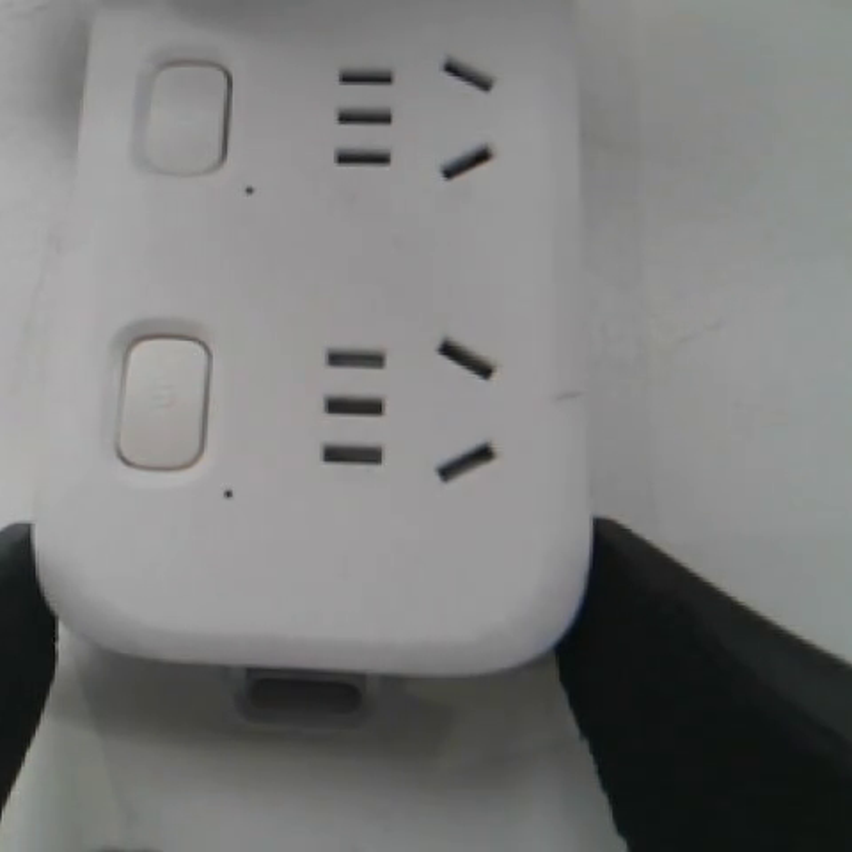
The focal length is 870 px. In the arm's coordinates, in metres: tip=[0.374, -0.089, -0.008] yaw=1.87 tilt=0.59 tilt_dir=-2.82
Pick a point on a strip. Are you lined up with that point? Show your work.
Strip: at (306, 533)
Going straight down, the gripper lands at: (314, 619)
Offset right in the picture ≈ -0.001 m
Offset up in the picture ≈ 0.010 m
Picture right, in the arm's axes = (cos(yaw), sin(yaw)) = (cos(1.87), sin(1.87)) = (-0.295, 0.956)
Picture up, in the arm's axes = (-sin(yaw), cos(yaw)) = (-0.956, -0.295)
Move = offset right × picture right + offset up × picture up = -0.001 × (-0.295, 0.956) + 0.010 × (-0.956, -0.295) = (-0.009, -0.004) m
Target = tip + move = (0.374, -0.089) + (-0.009, -0.004) = (0.365, -0.093) m
Distance to move = √((-0.009)² + (-0.004)²) = 0.010 m
Lined up (within 0.02 m)? 0.010 < 0.02, so yes
